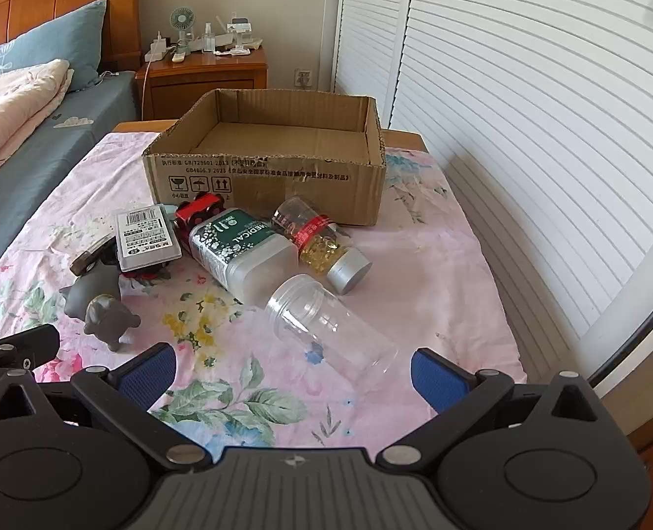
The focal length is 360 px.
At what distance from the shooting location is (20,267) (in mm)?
304

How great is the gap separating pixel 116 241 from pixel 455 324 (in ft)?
1.022

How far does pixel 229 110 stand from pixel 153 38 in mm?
1107

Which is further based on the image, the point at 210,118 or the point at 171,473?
the point at 210,118

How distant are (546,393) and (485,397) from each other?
0.016 metres

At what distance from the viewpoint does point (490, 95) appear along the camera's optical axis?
519mm

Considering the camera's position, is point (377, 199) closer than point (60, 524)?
No

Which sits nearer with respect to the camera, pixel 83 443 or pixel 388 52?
pixel 83 443

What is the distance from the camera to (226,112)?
53.5cm

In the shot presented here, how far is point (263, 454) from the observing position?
56 mm

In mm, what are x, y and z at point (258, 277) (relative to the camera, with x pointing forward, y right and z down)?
(290, -54, 10)

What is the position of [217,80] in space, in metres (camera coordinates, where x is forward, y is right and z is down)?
(1.125, -0.368, -0.647)

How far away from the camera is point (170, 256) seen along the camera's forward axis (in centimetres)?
29.2

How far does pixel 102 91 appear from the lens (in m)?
0.951

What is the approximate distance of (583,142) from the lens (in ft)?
1.161

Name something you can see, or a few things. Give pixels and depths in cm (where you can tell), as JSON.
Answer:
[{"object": "cardboard box", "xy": [268, 183], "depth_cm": 35.6}, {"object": "clear plastic jar", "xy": [332, 325]}]

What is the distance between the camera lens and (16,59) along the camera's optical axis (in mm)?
812

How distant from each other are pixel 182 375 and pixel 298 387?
0.088 meters
